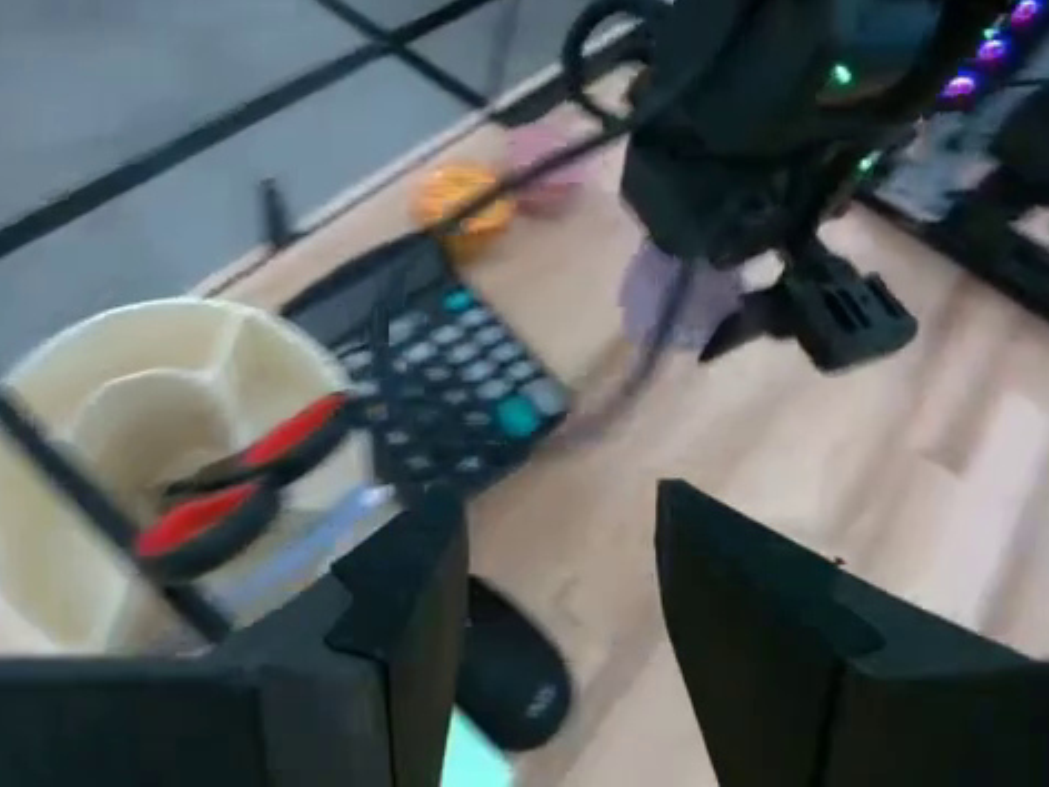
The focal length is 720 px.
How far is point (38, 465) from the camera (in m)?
0.239
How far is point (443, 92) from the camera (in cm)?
208.5
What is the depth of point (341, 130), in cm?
191.0
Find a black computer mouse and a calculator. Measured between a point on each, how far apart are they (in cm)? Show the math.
Black computer mouse: at (512, 676), depth ≈ 37.9 cm
Calculator: at (458, 430), depth ≈ 40.8 cm
Difference across the image ≈ 13.2 cm
Depth difference = 40.8 - 37.9 = 2.9 cm
Straight-line distance = √(difference across the image² + depth difference²) = √(13.2² + 2.9²) = 13.5 cm
